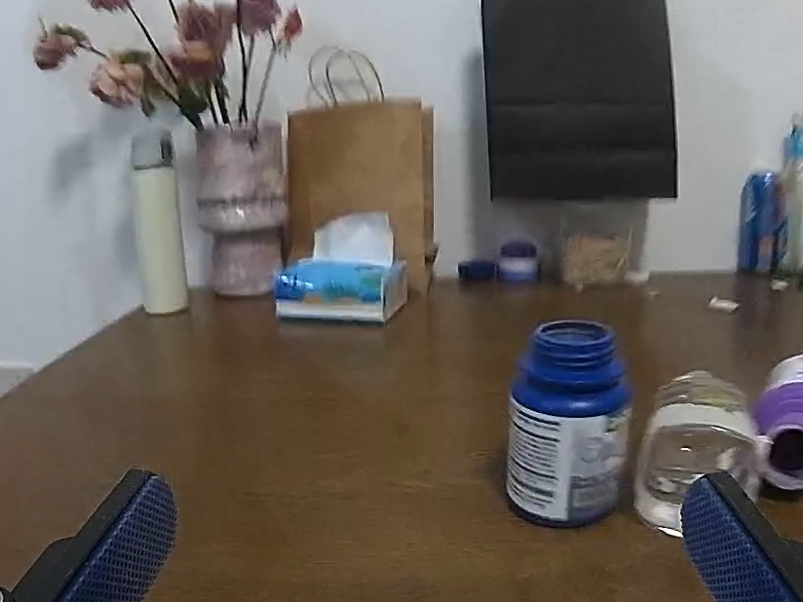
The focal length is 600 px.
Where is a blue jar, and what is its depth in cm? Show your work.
Position in the image: (568, 412)
Endpoints: (510, 420), (628, 426)
Span in the image = √((628 - 510)² + (426 - 420)²) = 118 px
Physical span ≈ 5.8 cm
Distance from the camera = focal length × physical span / span in the image = 600 × 5.8 / 118 = 29.5 cm
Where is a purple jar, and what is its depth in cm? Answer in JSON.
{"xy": [801, 412], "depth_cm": 28.2}
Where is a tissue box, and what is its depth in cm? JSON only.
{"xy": [309, 289], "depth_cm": 66.8}
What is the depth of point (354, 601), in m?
0.243
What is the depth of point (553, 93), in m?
0.725
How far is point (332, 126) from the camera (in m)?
0.810
